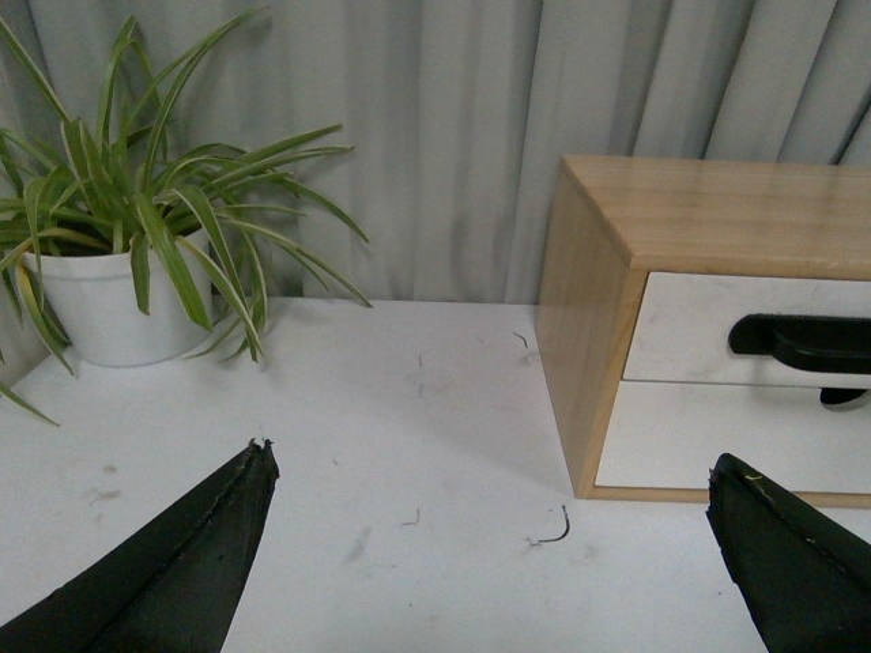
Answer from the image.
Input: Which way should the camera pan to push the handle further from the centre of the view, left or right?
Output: left
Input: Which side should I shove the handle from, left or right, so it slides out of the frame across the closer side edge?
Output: left
